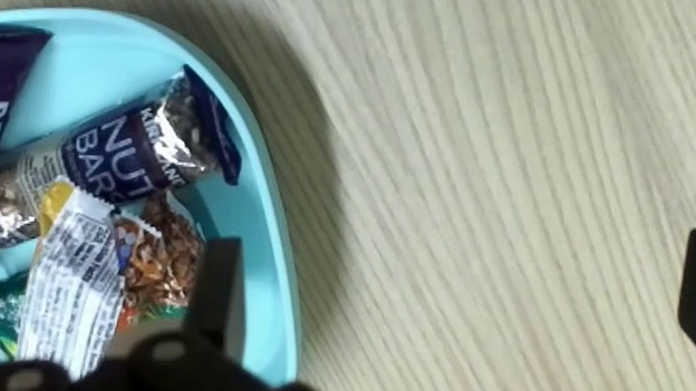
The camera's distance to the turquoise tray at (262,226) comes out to 303 mm.
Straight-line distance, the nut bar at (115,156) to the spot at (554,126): 150 mm.
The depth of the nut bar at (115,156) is 287 mm.
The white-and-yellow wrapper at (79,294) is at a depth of 278 mm.
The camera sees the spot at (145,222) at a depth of 291 mm.
